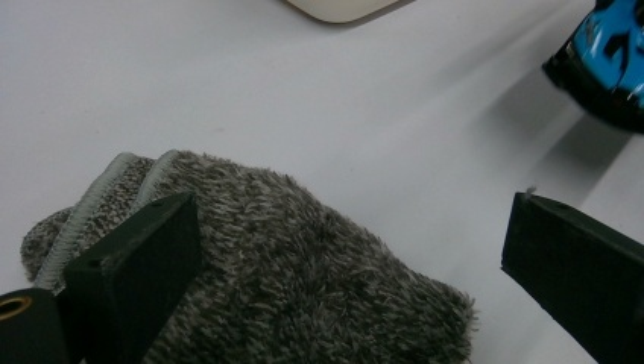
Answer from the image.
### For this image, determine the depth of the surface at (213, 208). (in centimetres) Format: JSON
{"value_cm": 11.9}

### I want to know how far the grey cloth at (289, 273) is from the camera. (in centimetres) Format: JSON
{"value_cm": 11.0}

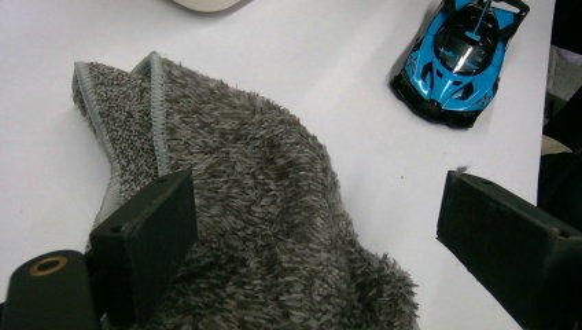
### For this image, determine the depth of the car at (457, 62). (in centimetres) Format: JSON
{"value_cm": 21.7}

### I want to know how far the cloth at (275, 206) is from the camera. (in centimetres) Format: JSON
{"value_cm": 13.4}

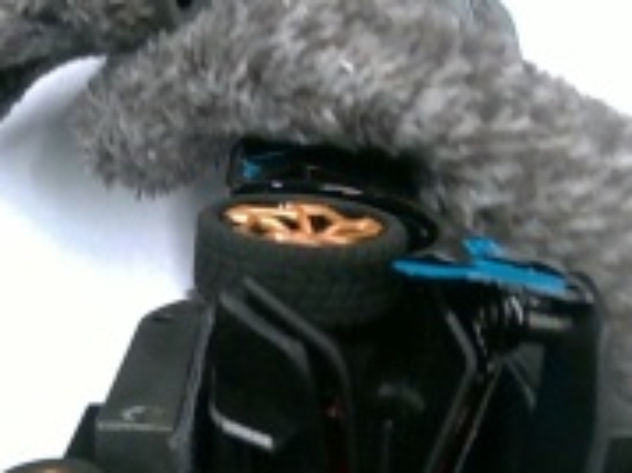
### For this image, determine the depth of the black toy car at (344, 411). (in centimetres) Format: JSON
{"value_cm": 7.9}

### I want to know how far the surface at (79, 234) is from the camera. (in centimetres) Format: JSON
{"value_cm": 21.4}

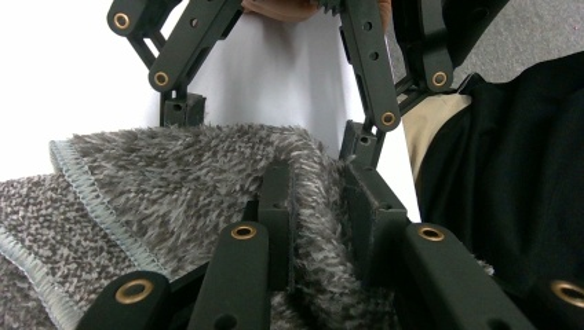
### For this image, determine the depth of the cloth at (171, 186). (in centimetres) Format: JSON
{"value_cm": 9.0}

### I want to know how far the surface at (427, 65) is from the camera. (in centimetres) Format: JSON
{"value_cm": 10.6}

